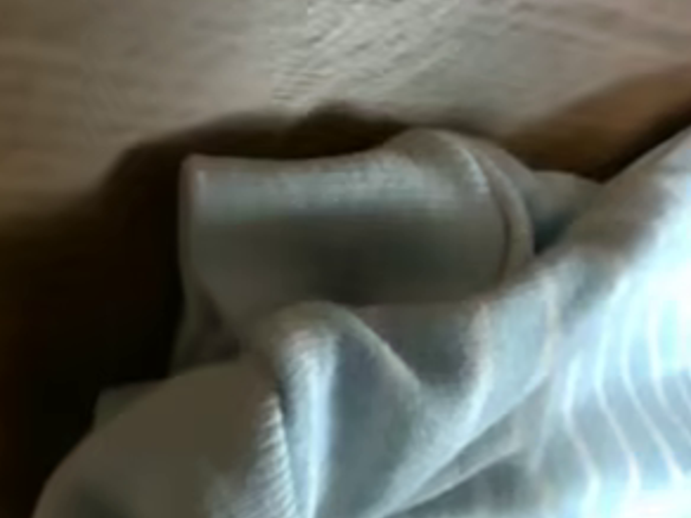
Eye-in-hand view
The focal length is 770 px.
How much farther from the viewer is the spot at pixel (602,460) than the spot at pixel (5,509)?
0.054 m
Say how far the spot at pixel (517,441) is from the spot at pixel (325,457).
0.043 m
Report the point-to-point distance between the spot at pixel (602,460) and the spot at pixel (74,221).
0.098 m
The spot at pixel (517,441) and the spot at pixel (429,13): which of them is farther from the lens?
the spot at pixel (517,441)
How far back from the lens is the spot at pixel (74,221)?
0.069 m
